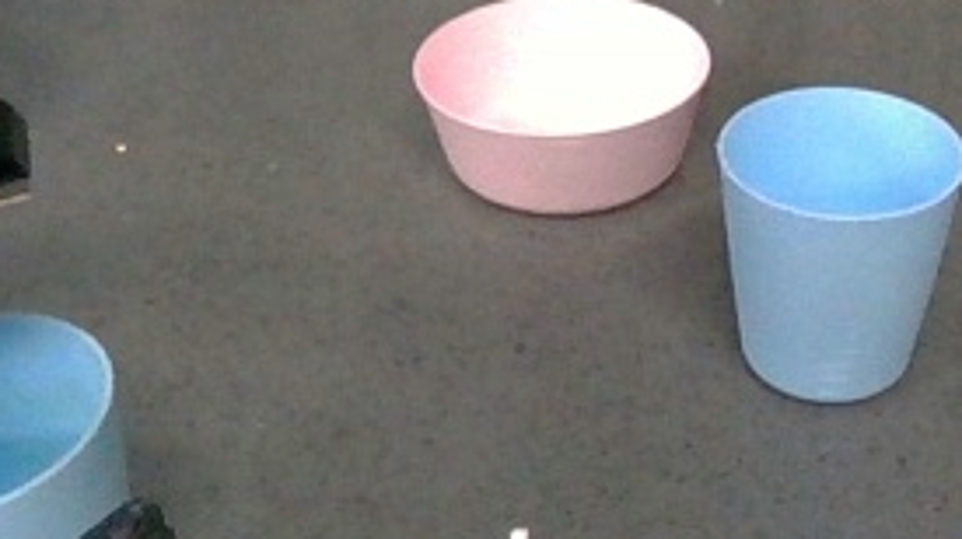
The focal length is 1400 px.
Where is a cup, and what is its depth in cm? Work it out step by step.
Position in the image: (844, 176)
Edges: (843, 89), (843, 400)
Size in the image = 400 - 89 = 311 px
True size ≈ 10.4 cm
Depth = focal length * true size / size in the image = 1400 * 10.4 / 311 = 46.8 cm
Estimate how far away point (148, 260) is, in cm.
53.8
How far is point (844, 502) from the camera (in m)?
0.427
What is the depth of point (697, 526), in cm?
41.9
